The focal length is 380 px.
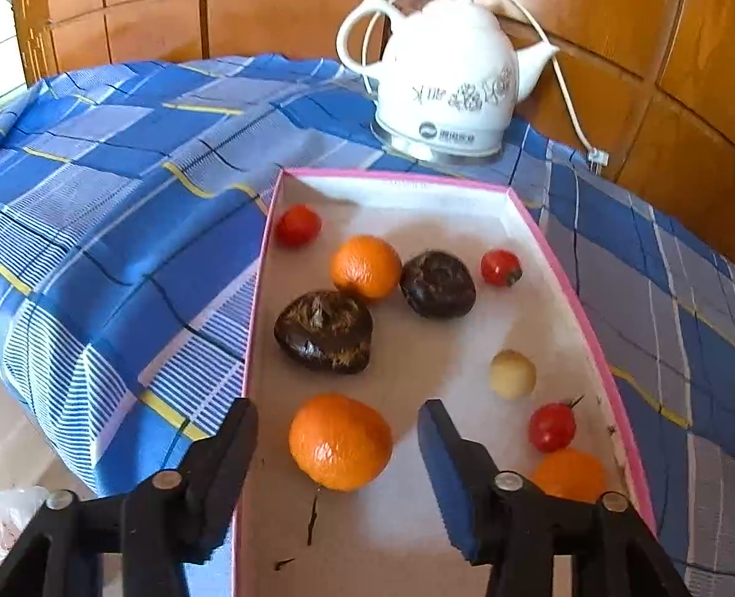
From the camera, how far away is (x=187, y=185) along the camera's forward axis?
0.923 feet

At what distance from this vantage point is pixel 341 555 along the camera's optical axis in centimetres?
13.1

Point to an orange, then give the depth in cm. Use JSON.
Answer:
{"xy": [341, 442], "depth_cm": 13.2}

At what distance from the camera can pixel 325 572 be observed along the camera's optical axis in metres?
0.125

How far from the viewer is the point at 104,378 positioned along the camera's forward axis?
150 mm

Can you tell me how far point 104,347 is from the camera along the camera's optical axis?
15.6cm

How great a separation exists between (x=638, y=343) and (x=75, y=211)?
19.31 inches

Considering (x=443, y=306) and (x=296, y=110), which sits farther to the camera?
(x=296, y=110)

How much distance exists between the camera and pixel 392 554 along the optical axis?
0.439ft

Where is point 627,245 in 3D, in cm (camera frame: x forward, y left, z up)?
(33.0, -27.7, 5.8)

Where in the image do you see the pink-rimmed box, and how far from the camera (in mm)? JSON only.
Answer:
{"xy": [529, 309], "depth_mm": 239}

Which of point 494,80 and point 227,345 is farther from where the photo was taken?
point 494,80

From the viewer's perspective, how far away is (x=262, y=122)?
1.163 feet

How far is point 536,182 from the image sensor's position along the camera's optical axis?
0.370 meters

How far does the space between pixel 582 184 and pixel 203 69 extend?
62.4cm

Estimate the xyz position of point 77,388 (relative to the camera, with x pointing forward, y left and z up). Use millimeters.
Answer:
(151, 150, -47)

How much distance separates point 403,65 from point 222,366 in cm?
31.5

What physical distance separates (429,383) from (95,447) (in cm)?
17.4
